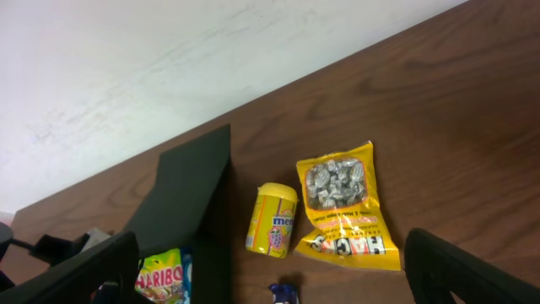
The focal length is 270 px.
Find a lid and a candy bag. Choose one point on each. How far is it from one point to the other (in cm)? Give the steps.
Lid: pixel (272, 189), depth ≈ 37.1 cm
Candy bag: pixel (349, 241), depth ≈ 31.7 cm
Difference in the image plane ≈ 10.3 cm
Depth difference = 37.1 - 31.7 = 5.4 cm
Straight-line distance = √(difference in the image plane² + depth difference²) = √(10.3² + 5.4²) = 11.6 cm
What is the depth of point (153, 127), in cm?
64.9
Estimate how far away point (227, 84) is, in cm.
54.4
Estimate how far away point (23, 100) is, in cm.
57.5
